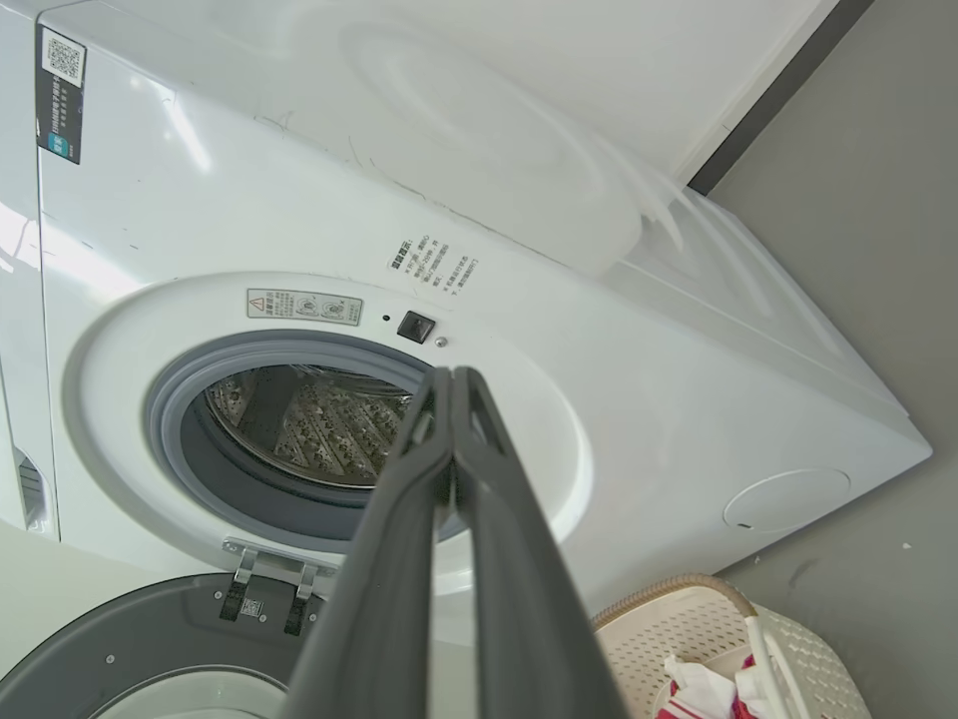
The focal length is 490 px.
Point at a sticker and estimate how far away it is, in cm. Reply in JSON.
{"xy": [269, 303], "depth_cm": 35.2}
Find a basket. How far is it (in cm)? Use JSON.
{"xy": [691, 620], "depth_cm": 49.8}
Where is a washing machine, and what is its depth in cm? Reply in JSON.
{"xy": [242, 211], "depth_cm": 28.6}
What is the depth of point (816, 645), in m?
0.417
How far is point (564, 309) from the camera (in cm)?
32.3
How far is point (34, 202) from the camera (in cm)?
29.0
